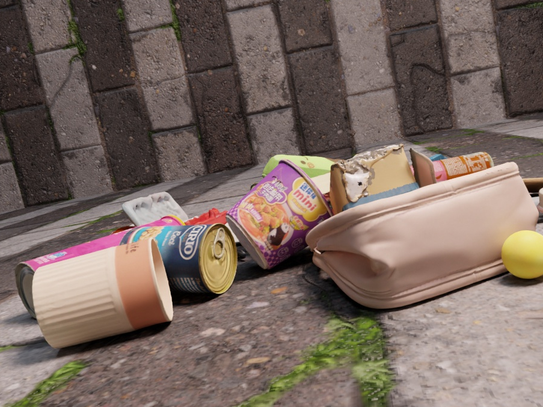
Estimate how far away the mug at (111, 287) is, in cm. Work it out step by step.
Opposite edges: (35, 311), (168, 279)
Actual size across the line of sight ~ 13.2 cm
Size in pixels = sqrt((168 - 35)**2 + (311 - 279)**2) = 137 px
Focal length ~ 550 px
Depth = focal length * actual size / size in pixels = 550 * 13.2 / 137 = 53.0 cm
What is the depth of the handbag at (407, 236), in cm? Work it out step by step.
Opposite edges: (317, 267), (534, 202)
Actual size across the line of sight ~ 23.2 cm
Size in pixels = sqrt((534 - 317)**2 + (267 - 202)**2) = 227 px
Depth = focal length * actual size / size in pixels = 550 * 23.2 / 227 = 56.2 cm
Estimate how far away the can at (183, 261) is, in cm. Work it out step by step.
Opposite edges: (120, 244), (233, 239)
Actual size across the line of sight ~ 12.5 cm
Size in pixels = sqrt((233 - 120)**2 + (244 - 239)**2) = 113 px
Depth = focal length * actual size / size in pixels = 550 * 12.5 / 113 = 60.8 cm
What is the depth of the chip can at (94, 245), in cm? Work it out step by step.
Opposite edges: (26, 309), (175, 215)
Actual size across the line of sight ~ 22.2 cm
Size in pixels = sqrt((175 - 26)**2 + (309 - 215)**2) = 176 px
Depth = focal length * actual size / size in pixels = 550 * 22.2 / 176 = 69.4 cm
